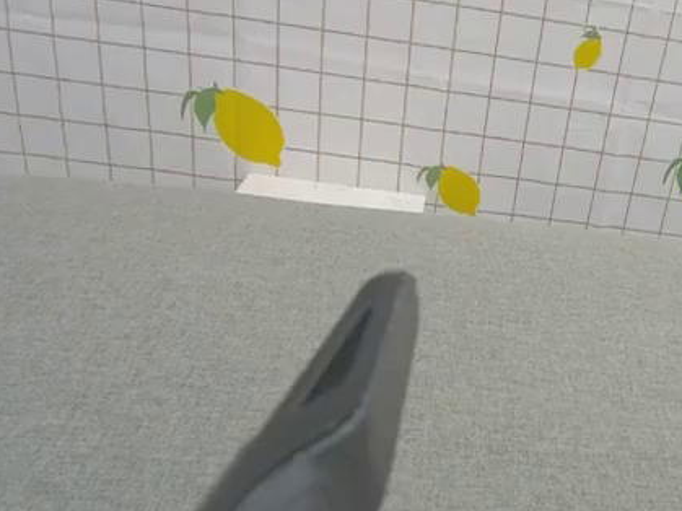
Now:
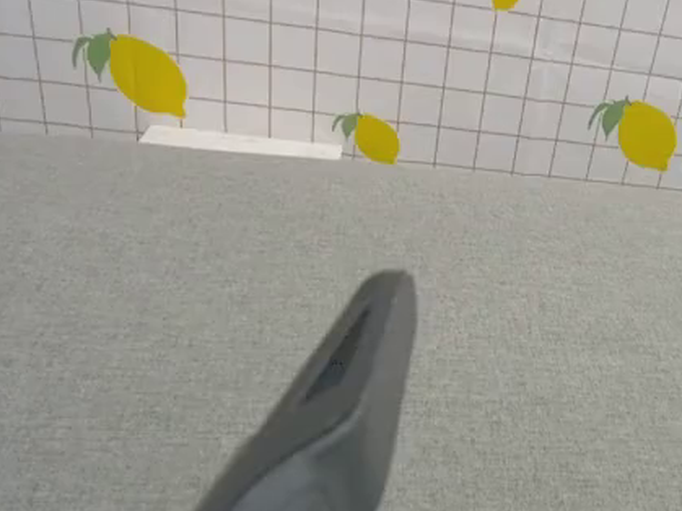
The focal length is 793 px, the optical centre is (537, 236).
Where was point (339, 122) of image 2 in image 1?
[424, 174]
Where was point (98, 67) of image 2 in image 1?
[203, 119]
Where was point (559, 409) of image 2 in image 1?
[662, 464]
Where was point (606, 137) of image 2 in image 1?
[681, 191]
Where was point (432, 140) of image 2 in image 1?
[511, 192]
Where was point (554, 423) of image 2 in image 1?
[658, 479]
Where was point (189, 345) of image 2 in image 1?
hidden
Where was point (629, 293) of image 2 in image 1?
out of view
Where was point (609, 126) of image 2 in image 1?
out of view
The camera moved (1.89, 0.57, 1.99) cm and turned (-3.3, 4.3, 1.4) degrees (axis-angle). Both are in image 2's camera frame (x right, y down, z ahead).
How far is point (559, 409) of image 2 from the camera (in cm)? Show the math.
Match in image 1: (662, 464)
Lens distortion: small
Without the rotation = (662, 464) rotated by (3.3, -4.3, -1.4) degrees = (605, 411)
Shift in x = 605 - 559 = 46 px
Pixels from centre = 605 - 537 = 68 px
Depth = (focal length · move right - pixels from centre · move ahead) / shift = (793 · 1.89 - 68 · 1.99) / 46 = (1498.77 - 135.32) / 46 = 1363.45 / 46 = 29.6 cm
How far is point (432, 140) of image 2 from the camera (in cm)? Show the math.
Match in image 1: (511, 192)
Lens distortion: small
Without the rotation = (511, 192) rotated by (3.3, -4.3, -1.4) degrees = (449, 147)
Shift in x = 449 - 432 = 17 px
Pixels from centre = 449 - 537 = -88 px
Depth = (focal length · move right - pixels from centre · move ahead) / shift = (793 · 1.89 - (-88) · 1.99) / 17 = (1498.77 - (-175.12)) / 17 = 1673.89 / 17 = 98.5 cm
